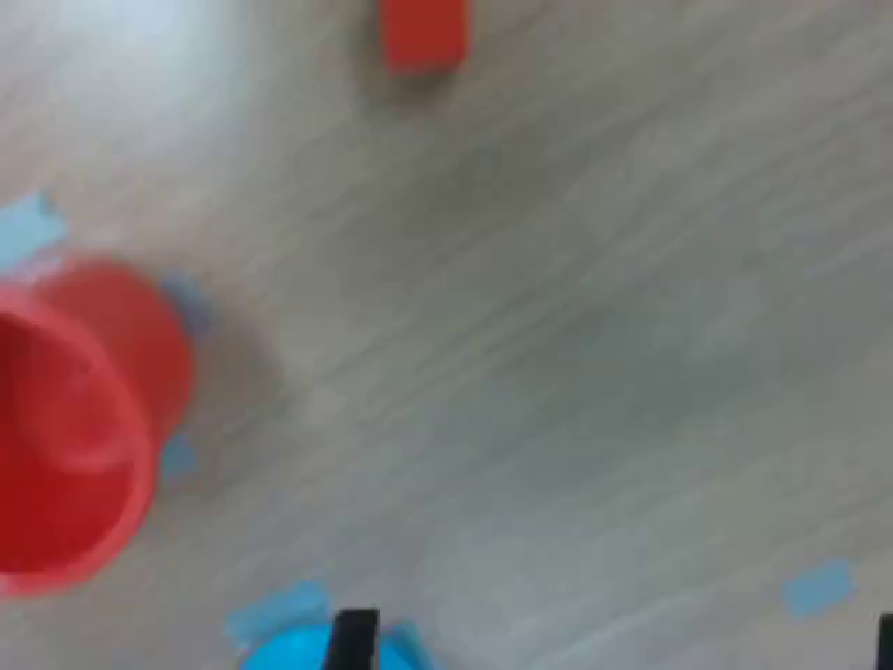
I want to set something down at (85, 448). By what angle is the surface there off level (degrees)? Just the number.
11
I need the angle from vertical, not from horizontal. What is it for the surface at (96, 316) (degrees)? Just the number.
9
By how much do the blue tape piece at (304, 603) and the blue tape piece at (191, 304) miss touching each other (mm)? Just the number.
112
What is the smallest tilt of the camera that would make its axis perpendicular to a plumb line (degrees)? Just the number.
71
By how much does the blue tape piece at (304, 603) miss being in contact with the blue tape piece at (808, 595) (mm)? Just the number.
188
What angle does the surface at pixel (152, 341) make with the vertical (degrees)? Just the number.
4
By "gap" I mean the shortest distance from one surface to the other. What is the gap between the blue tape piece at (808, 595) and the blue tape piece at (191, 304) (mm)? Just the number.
253
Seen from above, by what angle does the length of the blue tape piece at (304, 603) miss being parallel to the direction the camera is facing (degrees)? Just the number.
71
